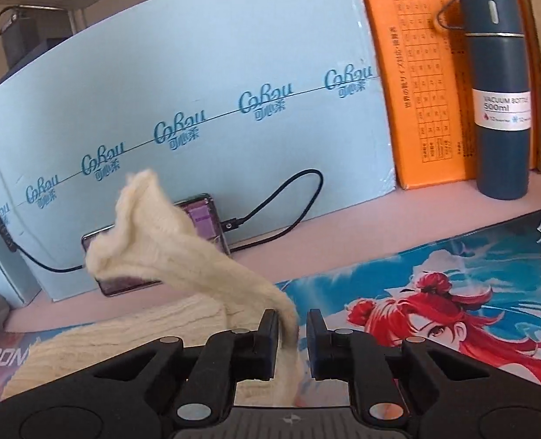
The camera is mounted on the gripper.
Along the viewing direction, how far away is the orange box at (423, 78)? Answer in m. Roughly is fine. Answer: Somewhere near 0.31 m.
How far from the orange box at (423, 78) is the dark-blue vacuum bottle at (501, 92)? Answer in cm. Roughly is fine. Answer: I'd say 9 cm.
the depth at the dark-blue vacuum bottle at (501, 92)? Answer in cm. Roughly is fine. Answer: The depth is 24 cm.
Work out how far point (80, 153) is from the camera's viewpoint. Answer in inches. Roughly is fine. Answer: About 12 in from the camera.
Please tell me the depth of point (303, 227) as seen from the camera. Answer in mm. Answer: About 358 mm from the camera.
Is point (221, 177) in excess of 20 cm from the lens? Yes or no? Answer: yes
